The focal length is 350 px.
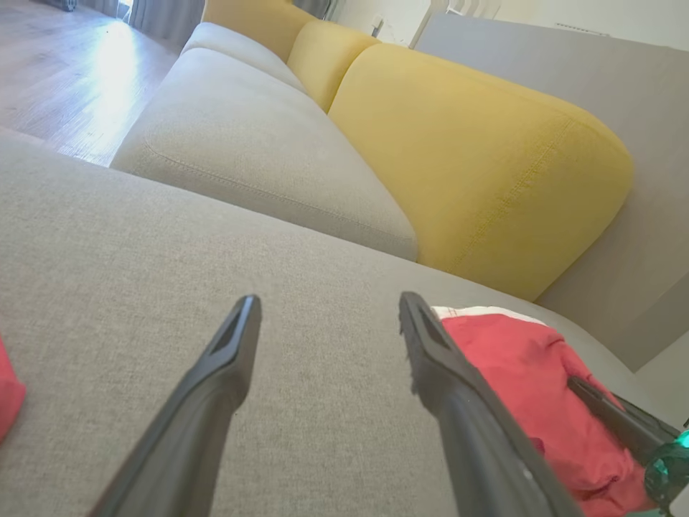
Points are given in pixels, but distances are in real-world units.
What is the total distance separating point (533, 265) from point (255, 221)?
613mm

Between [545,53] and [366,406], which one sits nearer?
[366,406]

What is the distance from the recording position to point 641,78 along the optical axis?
2.546ft

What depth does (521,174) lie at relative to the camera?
633mm

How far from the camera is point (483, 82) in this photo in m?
0.800

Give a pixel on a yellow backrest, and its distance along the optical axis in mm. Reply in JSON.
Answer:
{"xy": [478, 157], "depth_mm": 708}

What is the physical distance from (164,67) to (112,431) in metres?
2.591

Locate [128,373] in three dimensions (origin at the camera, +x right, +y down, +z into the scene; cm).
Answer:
(-10.9, 5.8, 16.7)

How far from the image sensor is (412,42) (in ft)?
5.566

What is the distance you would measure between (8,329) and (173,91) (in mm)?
695

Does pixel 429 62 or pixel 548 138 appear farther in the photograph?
pixel 429 62

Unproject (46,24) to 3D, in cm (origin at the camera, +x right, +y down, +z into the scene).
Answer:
(-164.3, -130.2, 181.6)

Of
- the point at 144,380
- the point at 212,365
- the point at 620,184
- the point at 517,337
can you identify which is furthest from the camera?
the point at 620,184

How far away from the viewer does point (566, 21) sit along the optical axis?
4.090ft

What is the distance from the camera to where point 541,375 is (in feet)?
0.920

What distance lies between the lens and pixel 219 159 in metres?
0.531

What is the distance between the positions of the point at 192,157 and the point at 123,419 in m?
0.439

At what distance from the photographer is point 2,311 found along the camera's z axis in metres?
0.161
